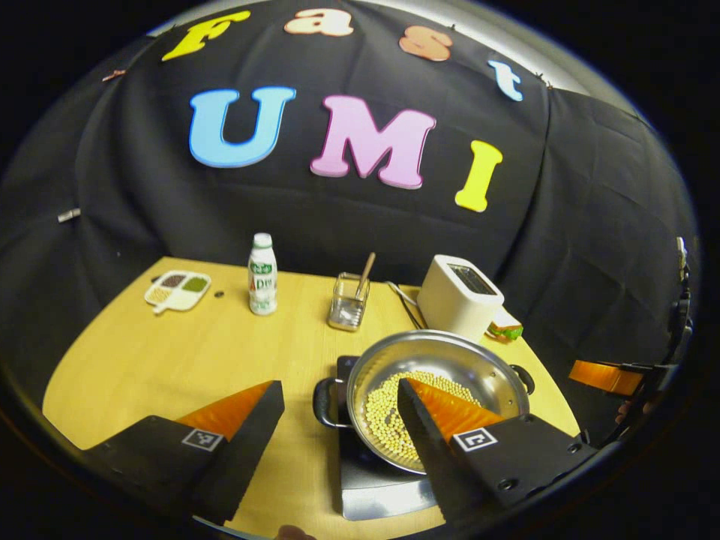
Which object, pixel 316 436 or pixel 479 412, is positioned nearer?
pixel 479 412

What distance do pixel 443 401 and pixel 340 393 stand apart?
0.246 meters

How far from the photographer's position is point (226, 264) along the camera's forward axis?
28.95 inches

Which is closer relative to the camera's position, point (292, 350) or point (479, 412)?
point (479, 412)

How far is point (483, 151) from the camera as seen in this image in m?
0.679

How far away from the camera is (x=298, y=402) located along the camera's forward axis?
32.8 cm

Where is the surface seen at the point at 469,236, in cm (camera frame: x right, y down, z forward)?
(41.9, -14.4, 83.8)

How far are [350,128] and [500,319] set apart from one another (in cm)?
74.2

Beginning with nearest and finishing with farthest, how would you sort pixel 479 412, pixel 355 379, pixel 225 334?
pixel 479 412
pixel 355 379
pixel 225 334

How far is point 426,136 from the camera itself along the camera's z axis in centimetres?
64.5

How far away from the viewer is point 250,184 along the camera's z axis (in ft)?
2.121

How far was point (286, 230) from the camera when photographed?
74.4cm

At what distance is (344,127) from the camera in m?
0.606

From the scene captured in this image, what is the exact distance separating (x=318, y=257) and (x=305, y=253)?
0.150 ft

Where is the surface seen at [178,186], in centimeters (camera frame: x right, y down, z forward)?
(-57.4, -31.5, 56.6)

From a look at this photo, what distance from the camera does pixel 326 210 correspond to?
73.8 cm

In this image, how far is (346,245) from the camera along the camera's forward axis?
0.800 m

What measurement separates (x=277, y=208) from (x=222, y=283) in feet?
1.028

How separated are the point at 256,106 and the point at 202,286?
0.621 m

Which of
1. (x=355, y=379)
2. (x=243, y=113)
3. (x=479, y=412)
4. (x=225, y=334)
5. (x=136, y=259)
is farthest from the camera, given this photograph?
(x=136, y=259)

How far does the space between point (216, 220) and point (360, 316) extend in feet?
1.883

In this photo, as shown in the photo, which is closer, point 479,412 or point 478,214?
point 479,412

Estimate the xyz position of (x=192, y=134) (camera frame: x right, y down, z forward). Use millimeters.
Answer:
(-505, -489, 493)
